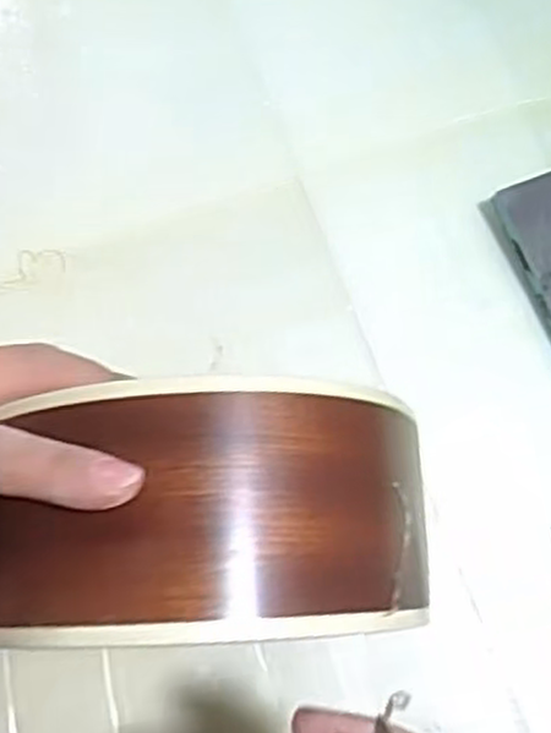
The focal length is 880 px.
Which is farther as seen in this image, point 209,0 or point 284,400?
point 209,0

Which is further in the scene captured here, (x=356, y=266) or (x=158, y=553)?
(x=356, y=266)

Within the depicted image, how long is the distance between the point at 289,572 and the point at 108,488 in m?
0.05

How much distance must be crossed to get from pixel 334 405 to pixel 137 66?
301 mm

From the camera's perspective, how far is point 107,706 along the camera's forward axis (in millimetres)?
390

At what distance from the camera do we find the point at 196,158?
455 mm

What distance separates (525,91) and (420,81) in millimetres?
57

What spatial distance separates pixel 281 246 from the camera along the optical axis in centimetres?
44.1

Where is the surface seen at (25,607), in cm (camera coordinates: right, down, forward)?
(-6.5, 6.2, 24.2)

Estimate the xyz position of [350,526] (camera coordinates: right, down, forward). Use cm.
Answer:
(2.1, 4.3, 24.5)

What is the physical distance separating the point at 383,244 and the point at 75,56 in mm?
204

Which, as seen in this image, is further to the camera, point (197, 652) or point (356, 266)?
point (356, 266)

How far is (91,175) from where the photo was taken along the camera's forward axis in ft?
1.49

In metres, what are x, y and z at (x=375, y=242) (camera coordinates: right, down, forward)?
(0.050, -0.063, 0.438)

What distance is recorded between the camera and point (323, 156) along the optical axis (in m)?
0.45

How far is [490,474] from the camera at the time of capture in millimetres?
411

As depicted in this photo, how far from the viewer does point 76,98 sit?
47.0cm

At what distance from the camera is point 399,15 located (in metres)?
0.47

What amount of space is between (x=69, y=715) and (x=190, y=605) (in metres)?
0.19

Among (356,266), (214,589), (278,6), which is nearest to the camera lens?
(214,589)

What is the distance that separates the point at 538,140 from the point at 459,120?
42mm

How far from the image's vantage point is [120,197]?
1.477 ft

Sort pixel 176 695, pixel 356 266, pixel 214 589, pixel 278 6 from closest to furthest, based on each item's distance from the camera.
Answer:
pixel 214 589, pixel 176 695, pixel 356 266, pixel 278 6
